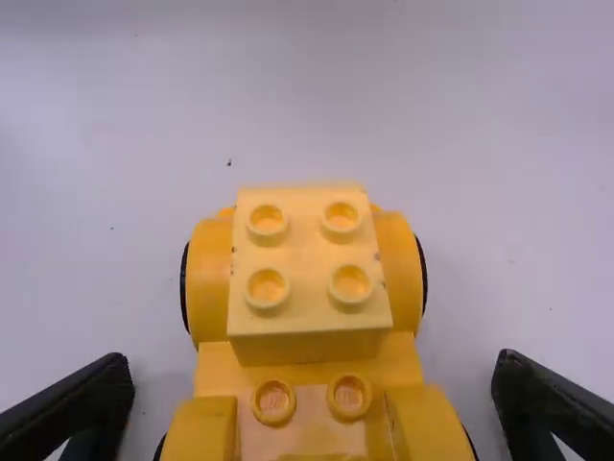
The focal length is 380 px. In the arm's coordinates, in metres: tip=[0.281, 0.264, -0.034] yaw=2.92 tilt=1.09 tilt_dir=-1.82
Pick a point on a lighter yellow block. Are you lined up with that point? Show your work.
Lighter yellow block: at (307, 239)
Spot straight below the gripper: (310, 373)
Gap right in the picture ≈ -0.002 m
Gap up in the picture ≈ 0.017 m
Picture right, in the arm's axes = (cos(yaw), sin(yaw)) = (cos(2.92), sin(2.92)) = (-0.976, 0.220)
Picture up, in the arm's axes = (-sin(yaw), cos(yaw)) = (-0.220, -0.976)
Move = gap right × picture right + gap up × picture up = -0.002 × (-0.976, 0.220) + 0.017 × (-0.220, -0.976) = (-0.002, -0.017) m
Goal = tip + move = (0.281, 0.264) + (-0.002, -0.017) = (0.279, 0.247) m
Length of the move = √((-0.002)² + (-0.017)²) = 0.017 m
Lined up (within 0.02 m)? 0.017 < 0.02, so yes
